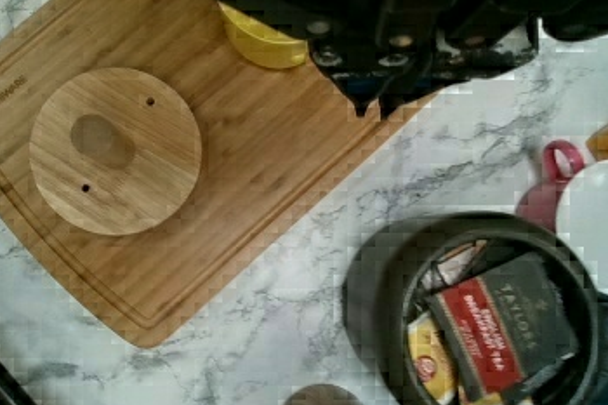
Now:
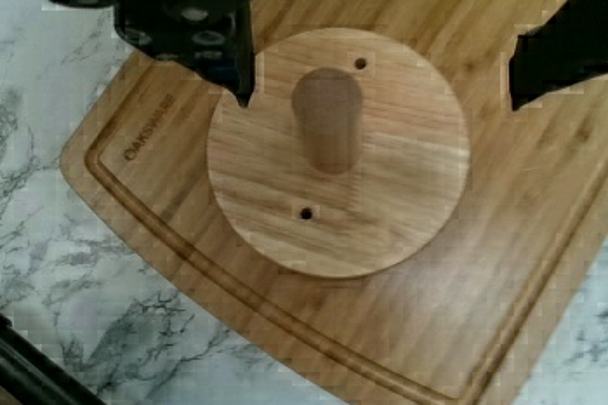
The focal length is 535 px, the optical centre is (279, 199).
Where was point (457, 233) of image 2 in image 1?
[183, 223]
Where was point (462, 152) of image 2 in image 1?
[193, 177]
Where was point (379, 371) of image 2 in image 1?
[108, 292]
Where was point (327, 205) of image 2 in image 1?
[100, 187]
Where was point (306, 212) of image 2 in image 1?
[85, 187]
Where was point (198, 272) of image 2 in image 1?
[11, 204]
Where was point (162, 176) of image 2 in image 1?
[3, 132]
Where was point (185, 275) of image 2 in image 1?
[1, 203]
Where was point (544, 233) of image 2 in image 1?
[233, 237]
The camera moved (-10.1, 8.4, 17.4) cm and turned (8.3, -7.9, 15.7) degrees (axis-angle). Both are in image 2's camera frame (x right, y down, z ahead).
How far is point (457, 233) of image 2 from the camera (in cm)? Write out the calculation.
Match in image 1: (183, 223)
Lens distortion: small
Without the rotation = (183, 223) rotated by (-8.3, 7.9, -15.7) degrees = (277, 315)
Disparity in x = 277 - 457 = -180 px
Pixels from centre = 277 - 279 = -2 px
Depth = (focal length * move right - pixels from centre * move ahead) / disparity = (535 * (-10.1) - (-2) * 17.4) / (-180) = (-5403.5 - (-34.8)) / (-180) = -5368.7 / (-180) = 29.8 cm
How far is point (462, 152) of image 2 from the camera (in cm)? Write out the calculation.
Match in image 1: (193, 177)
Lens distortion: small
Without the rotation = (193, 177) rotated by (-8.3, 7.9, -15.7) degrees = (274, 268)
Disparity in x = 274 - 462 = -188 px
Pixels from centre = 274 - 279 = -5 px
Depth = (focal length * move right - pixels from centre * move ahead) / disparity = (535 * (-10.1) - (-5) * 17.4) / (-188) = (-5403.5 - (-87)) / (-188) = -5316.5 / (-188) = 28.3 cm
